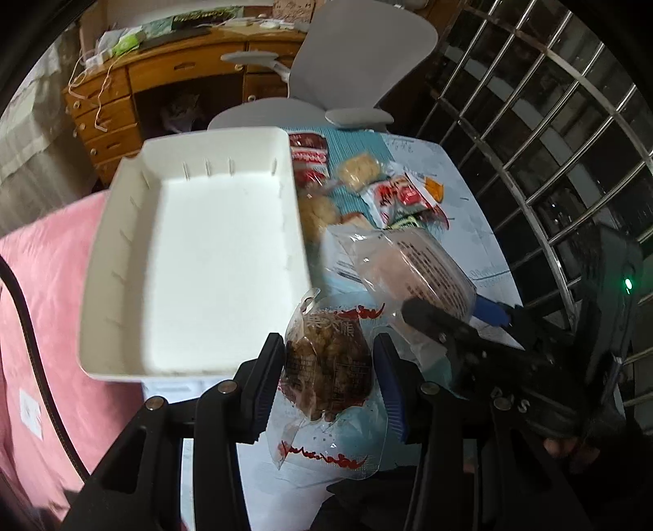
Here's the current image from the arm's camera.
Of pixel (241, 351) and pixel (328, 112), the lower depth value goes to pixel (241, 351).
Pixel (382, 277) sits 172 millimetres from the camera.
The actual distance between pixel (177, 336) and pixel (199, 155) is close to 264 millimetres.
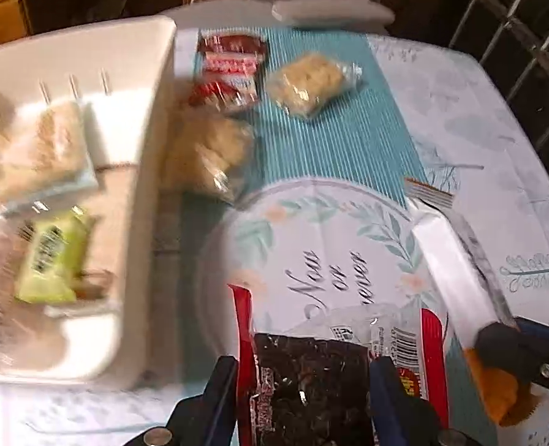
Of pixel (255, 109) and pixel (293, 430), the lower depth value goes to pixel (293, 430).
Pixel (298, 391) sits 101 millimetres from the camera.
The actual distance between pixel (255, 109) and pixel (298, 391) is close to 323 millimetres.
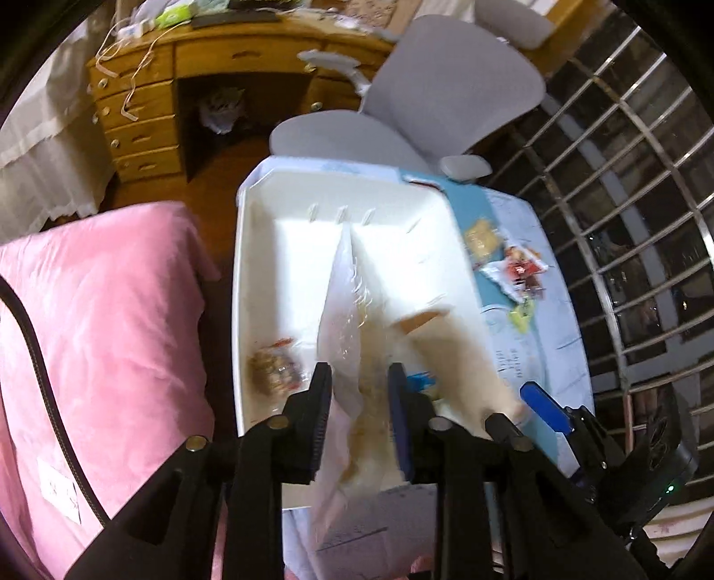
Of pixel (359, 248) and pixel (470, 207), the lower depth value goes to pixel (359, 248).
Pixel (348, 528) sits 231 millimetres from the camera.
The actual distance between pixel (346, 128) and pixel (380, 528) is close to 972 millimetres.
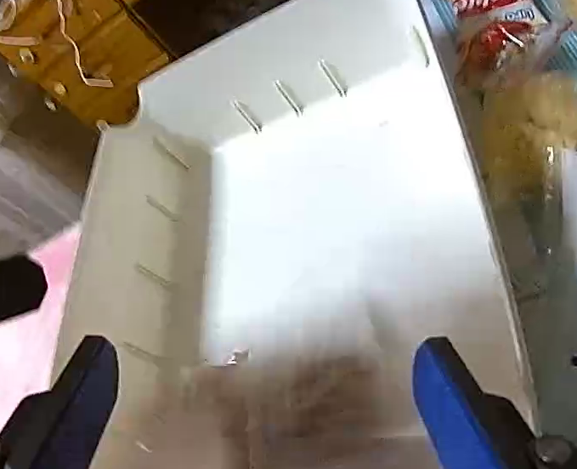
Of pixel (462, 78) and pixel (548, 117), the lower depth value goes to pixel (548, 117).
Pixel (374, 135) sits 350 millimetres from the camera.
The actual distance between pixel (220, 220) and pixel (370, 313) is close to 151 millimetres.
